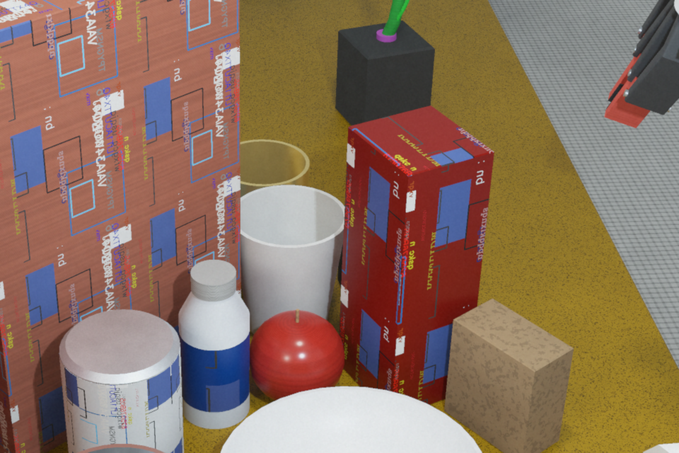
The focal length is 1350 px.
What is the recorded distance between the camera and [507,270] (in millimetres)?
1113

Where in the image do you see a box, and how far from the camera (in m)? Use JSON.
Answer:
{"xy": [410, 248], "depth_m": 0.876}

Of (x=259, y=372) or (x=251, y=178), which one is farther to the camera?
(x=251, y=178)

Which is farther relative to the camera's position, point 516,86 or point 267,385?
point 516,86

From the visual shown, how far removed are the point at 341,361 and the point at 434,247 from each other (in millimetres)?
115

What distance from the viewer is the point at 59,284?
33.63 inches

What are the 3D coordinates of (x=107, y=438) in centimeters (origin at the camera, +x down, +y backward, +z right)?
(13.0, -83.1, -14.2)

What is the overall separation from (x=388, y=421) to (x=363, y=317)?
7.6 cm

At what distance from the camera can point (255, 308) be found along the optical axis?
39.56 inches

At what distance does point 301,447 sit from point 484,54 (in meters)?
0.676

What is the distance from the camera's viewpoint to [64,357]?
0.824m

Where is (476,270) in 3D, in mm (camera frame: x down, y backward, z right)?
(30, -921, 93)

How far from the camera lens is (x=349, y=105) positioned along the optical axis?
1.307 metres

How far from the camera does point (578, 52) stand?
10.335 feet

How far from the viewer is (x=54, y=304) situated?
33.79 inches

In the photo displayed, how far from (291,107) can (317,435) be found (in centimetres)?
50.4

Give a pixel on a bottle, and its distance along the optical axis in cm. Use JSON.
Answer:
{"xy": [214, 348], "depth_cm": 89.8}

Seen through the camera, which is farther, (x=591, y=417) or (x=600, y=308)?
(x=600, y=308)

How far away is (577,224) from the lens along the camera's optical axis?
117.7cm
